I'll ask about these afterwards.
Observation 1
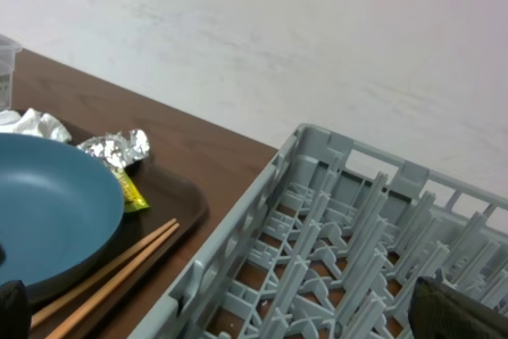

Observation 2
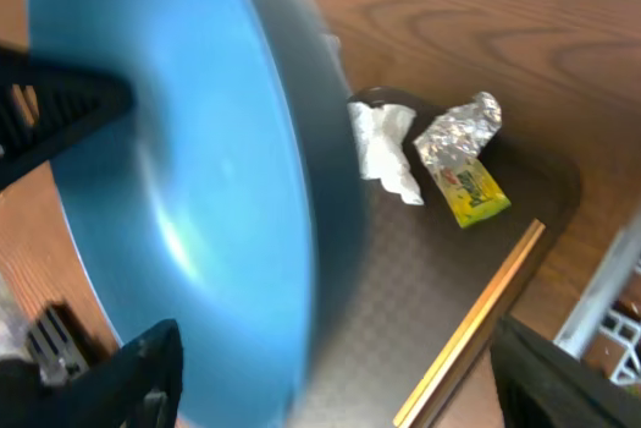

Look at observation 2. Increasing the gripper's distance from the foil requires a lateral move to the left.
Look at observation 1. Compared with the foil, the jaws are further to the right in the image.
